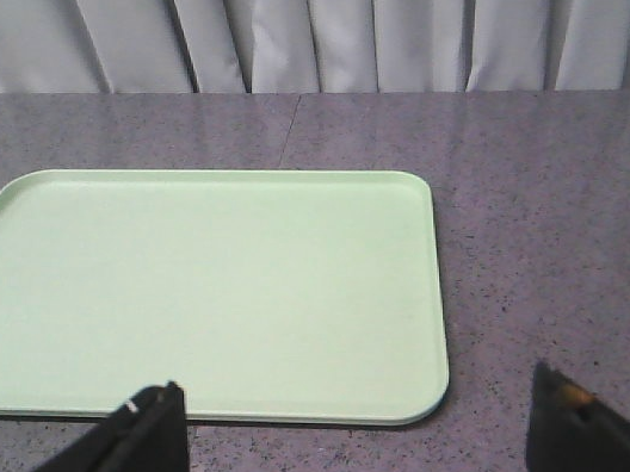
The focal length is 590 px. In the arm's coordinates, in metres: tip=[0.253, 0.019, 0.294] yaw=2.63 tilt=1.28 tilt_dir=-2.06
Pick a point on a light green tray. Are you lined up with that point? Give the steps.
Light green tray: at (204, 290)
Spot straight below the gripper: below the image
Gap right in the image ≈ -0.114 m
Gap up in the image ≈ 0.248 m
Image right, in the arm's axes = (cos(yaw), sin(yaw)) = (cos(2.63), sin(2.63)) = (-0.872, 0.490)
Image up, in the arm's axes = (-sin(yaw), cos(yaw)) = (-0.490, -0.872)
Move = gap right × image right + gap up × image up = -0.114 × (-0.872, 0.490) + 0.248 × (-0.490, -0.872) = (-0.022, -0.272) m
Target = tip + move = (0.253, 0.019) + (-0.022, -0.272) = (0.231, -0.253) m
Length of the move = √((-0.022)² + (-0.272)²) = 0.273 m
Lined up (within 0.02 m)? 0.273 ≥ 0.02, so no
